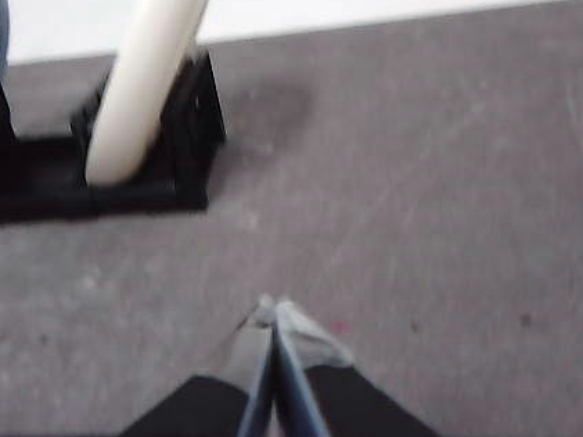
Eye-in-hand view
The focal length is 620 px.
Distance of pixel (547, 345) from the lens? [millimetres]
297 millimetres

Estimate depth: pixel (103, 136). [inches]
14.7 inches

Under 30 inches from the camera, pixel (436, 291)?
yes

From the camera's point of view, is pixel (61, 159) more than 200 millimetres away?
yes

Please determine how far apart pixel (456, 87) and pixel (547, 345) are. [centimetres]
31.2 centimetres

